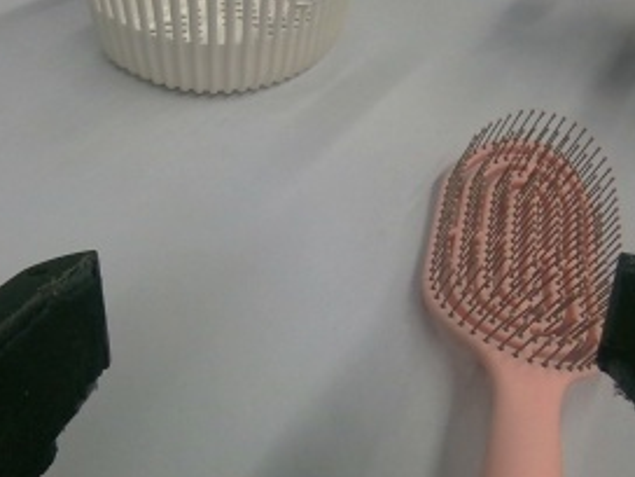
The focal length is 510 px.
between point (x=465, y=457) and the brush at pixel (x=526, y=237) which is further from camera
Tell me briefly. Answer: Looks like the brush at pixel (x=526, y=237).
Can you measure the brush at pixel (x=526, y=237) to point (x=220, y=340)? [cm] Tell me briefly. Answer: approx 13 centimetres
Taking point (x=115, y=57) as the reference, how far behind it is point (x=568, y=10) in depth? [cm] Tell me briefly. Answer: Roughly 13 centimetres.
